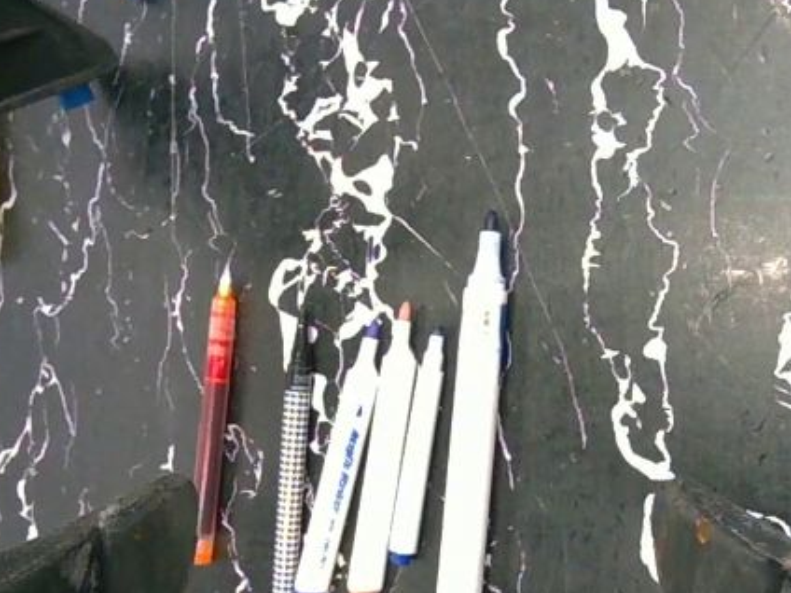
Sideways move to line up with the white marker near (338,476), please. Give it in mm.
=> 37 mm left, approximately.
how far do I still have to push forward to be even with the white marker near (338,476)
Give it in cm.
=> Looks like 8.9 cm.
